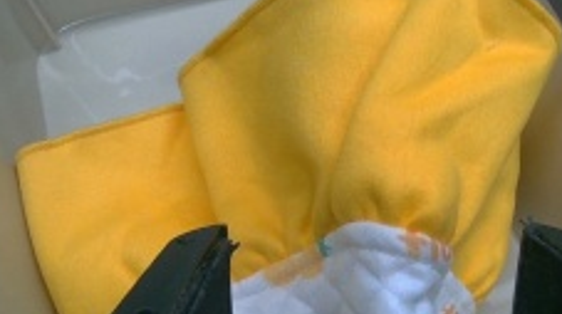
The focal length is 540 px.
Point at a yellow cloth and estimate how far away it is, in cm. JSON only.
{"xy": [360, 90], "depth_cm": 13.3}
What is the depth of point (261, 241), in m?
0.17
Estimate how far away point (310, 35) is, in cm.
14.2
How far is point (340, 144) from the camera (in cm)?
13.2
